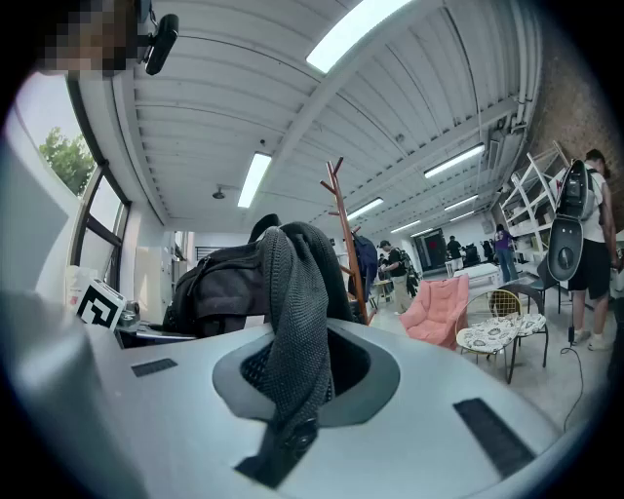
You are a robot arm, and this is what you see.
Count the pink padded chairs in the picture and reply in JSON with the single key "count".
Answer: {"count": 1}
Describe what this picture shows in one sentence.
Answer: A fisheye view of a bright indoor workspace shows a dark knitted fabric and a black bag in front, with chairs, a coat stand and several people standing farther back.
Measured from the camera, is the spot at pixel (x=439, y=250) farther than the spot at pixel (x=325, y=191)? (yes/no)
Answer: Yes
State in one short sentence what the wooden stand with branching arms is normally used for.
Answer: It is normally used for hanging coats, bags and hats.
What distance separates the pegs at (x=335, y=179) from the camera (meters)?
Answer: 0.69 m
